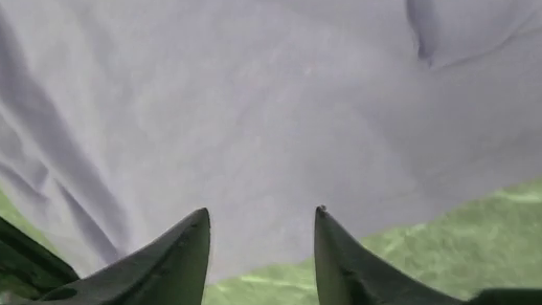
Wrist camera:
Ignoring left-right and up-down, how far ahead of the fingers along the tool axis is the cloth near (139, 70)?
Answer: 12 centimetres
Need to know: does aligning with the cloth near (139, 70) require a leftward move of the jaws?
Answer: yes
